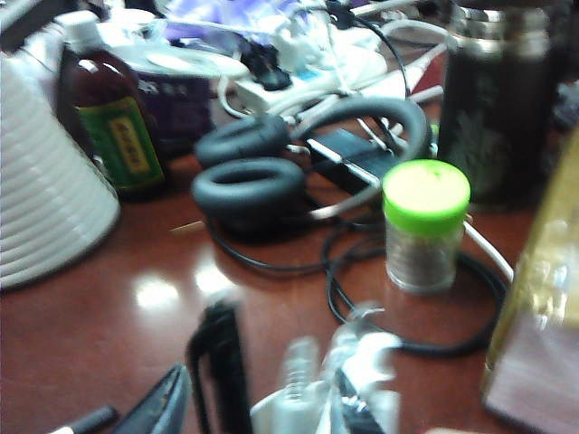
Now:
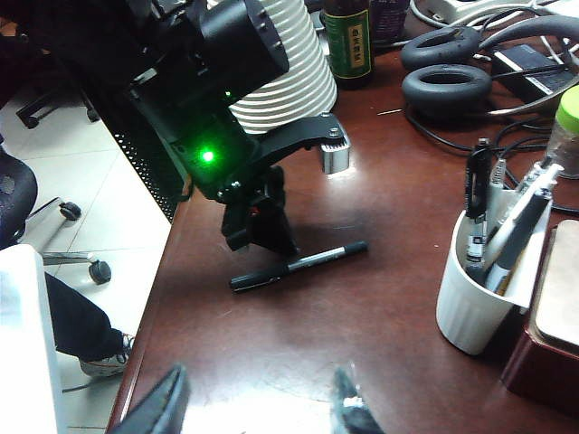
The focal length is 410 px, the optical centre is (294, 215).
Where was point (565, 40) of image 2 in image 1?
[384, 120]
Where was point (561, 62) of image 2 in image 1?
[383, 144]
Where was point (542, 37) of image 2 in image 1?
[359, 120]
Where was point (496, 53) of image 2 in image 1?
[310, 142]
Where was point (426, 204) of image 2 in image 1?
hidden
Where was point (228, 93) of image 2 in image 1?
moved
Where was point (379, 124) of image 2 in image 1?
[173, 245]
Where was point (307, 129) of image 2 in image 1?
moved
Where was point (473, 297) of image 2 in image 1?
out of view
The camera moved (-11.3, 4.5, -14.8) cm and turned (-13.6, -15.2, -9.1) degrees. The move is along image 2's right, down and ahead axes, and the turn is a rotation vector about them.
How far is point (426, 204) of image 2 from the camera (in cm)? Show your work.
In image 1: hidden, so can't triangulate
Estimated depth ≈ 42.7 cm
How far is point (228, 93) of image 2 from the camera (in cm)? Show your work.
In image 1: it moved, so can't triangulate
Estimated depth ≈ 28.4 cm
